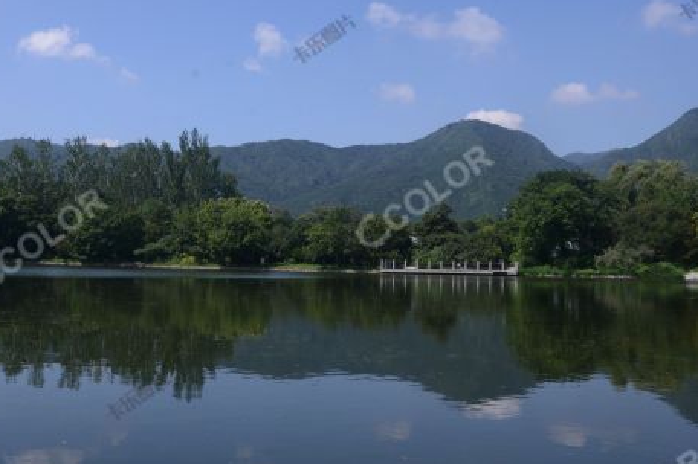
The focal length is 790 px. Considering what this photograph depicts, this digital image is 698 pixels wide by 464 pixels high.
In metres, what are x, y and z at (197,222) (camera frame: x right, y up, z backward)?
(-15.25, 0.98, -78.28)

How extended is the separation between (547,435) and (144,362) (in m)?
8.82

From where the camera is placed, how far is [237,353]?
1865 cm

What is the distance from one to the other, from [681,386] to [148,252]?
222ft

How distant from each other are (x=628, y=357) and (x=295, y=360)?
8.10 m

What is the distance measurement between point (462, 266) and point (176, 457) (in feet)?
224

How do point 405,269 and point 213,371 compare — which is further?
point 405,269

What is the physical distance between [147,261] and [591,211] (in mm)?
42604

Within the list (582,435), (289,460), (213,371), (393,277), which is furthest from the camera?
(393,277)

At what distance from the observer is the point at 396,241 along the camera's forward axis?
3158 inches

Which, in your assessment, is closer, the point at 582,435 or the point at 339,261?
the point at 582,435

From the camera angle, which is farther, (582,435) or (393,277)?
(393,277)

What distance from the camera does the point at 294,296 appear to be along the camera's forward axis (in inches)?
1485

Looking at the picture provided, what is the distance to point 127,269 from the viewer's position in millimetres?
68480

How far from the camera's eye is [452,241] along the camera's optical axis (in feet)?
257

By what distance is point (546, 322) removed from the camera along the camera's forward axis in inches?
1095

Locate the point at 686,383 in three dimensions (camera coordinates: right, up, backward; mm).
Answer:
(6626, -2998, -16361)

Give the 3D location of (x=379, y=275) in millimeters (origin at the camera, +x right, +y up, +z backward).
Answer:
(2581, -3807, -69664)

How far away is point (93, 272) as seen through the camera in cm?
5943

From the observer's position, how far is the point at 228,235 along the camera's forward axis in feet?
249

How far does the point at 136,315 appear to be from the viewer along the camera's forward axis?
26.2 meters

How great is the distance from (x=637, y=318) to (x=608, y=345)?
8459 mm

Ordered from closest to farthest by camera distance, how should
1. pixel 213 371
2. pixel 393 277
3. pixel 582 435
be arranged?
pixel 582 435, pixel 213 371, pixel 393 277
